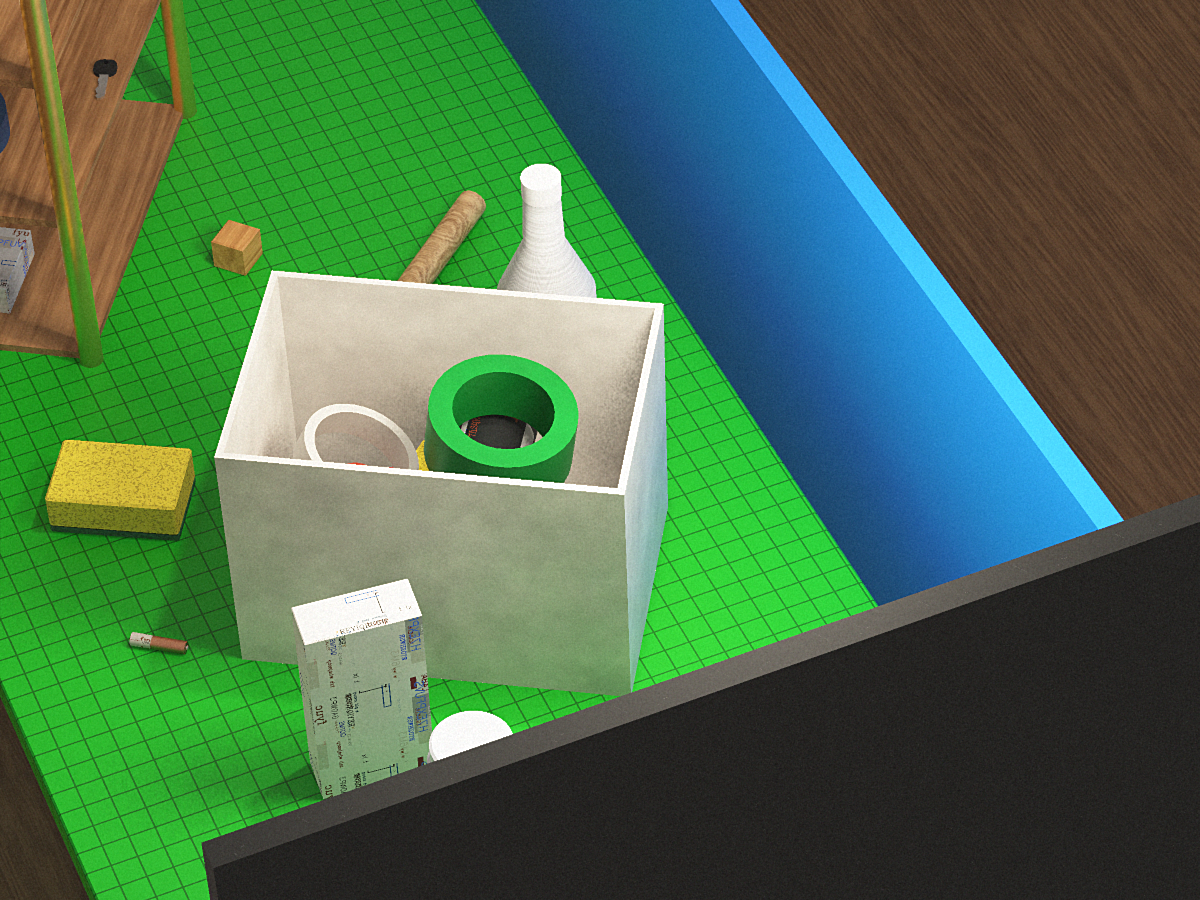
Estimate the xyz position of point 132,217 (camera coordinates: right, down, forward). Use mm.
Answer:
(-398, -198, 3381)

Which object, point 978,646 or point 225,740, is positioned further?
point 225,740

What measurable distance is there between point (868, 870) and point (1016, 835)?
10.6 cm

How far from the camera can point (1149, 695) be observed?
2.470 m

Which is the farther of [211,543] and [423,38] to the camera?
[423,38]

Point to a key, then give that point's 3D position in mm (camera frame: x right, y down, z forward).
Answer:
[103,74], at (-410, -310, 3284)

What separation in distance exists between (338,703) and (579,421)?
33.9 centimetres

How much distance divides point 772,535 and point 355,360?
0.354m

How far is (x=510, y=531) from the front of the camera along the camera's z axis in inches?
113.58

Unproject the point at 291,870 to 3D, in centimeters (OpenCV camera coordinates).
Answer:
(-17.4, 23.7, 223.7)

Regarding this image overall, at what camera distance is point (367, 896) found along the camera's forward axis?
7.484ft

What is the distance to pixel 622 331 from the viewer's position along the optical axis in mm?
2997

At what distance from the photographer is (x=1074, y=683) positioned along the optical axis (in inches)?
95.63

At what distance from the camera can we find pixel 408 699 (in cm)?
288.6

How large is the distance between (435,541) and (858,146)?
1.812m

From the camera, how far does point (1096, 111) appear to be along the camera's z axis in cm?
464.9

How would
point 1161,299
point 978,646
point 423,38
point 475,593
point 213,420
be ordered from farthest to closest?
point 1161,299
point 423,38
point 213,420
point 475,593
point 978,646

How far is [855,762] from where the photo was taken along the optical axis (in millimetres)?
2390

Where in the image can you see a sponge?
[120,490]
